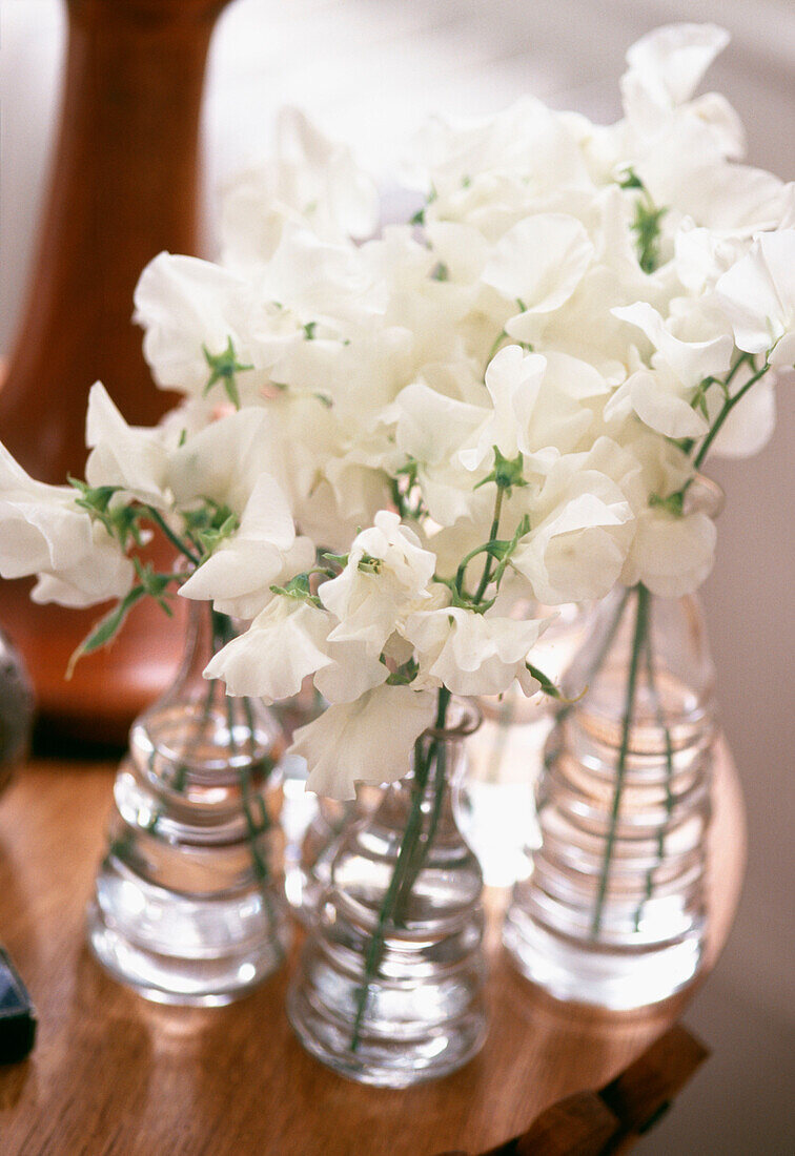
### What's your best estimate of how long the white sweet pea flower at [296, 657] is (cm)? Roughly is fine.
4

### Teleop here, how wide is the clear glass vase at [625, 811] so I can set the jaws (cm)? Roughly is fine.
5

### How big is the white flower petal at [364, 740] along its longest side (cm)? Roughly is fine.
3

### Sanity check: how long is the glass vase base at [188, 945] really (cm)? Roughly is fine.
6

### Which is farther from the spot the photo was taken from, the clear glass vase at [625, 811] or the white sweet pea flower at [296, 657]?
clear glass vase

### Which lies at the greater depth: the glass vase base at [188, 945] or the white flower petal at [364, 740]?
glass vase base

